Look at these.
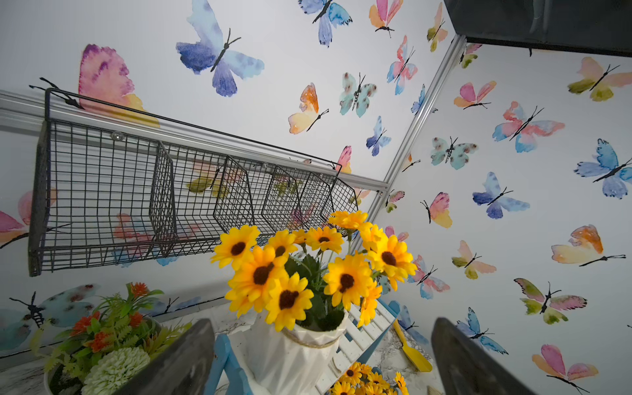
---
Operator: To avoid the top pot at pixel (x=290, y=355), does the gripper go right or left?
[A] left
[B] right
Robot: [B] right
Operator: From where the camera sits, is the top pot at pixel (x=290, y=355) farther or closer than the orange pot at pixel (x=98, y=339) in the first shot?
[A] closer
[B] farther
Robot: [A] closer
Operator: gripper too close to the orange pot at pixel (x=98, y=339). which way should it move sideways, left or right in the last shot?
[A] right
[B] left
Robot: [A] right
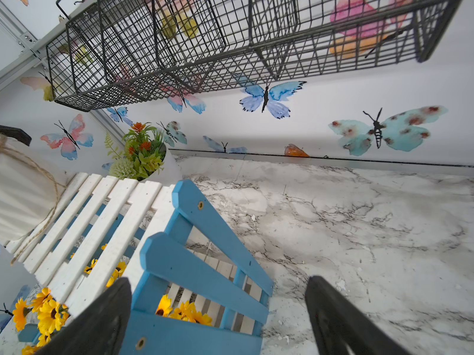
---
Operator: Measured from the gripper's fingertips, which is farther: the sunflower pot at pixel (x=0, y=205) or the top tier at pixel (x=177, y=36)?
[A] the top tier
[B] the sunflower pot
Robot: [A] the top tier
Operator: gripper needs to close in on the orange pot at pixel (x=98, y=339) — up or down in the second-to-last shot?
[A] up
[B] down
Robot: [B] down
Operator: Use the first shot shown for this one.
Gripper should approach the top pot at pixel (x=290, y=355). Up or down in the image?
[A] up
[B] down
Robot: [B] down
